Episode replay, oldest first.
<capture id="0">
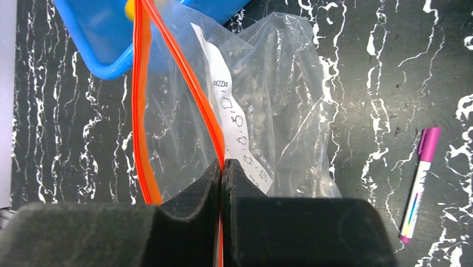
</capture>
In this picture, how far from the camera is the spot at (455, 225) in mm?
275
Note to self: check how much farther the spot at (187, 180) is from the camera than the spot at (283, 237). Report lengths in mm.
373
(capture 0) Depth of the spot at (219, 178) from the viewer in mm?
130
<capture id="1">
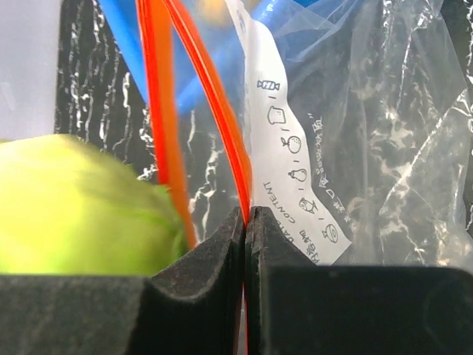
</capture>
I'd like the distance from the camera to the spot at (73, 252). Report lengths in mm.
103
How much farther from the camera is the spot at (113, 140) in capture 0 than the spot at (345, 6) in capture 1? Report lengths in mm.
132
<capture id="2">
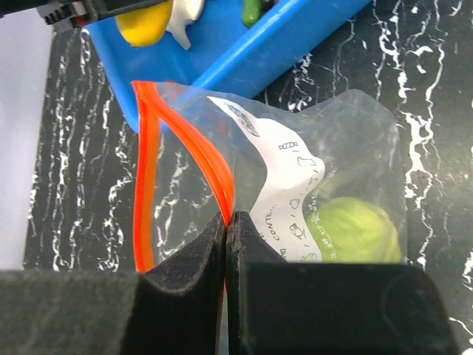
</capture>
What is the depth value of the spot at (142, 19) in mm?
300
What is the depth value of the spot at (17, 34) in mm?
667
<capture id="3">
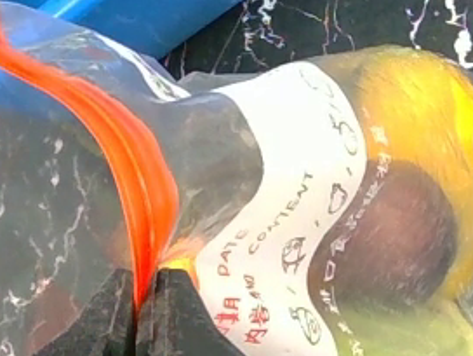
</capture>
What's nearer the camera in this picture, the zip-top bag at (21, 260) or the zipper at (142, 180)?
zipper
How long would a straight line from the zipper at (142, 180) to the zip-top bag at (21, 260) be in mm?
76
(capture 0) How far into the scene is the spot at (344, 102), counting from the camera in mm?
317
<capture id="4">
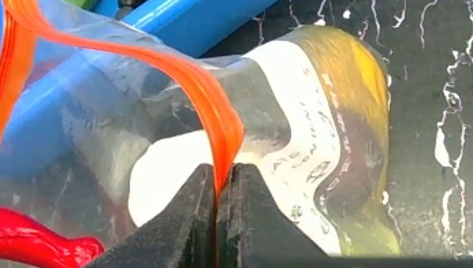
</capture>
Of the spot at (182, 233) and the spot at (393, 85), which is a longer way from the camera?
spot at (393, 85)
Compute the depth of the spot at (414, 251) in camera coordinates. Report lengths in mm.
389
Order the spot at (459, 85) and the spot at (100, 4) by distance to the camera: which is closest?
spot at (459, 85)
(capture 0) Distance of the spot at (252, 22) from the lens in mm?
363
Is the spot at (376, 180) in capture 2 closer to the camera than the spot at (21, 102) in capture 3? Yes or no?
No.
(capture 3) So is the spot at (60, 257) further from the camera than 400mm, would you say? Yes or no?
No.
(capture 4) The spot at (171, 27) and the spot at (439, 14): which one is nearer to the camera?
spot at (171, 27)
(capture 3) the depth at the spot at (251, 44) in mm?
452
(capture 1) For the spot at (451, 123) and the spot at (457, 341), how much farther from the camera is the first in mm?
266
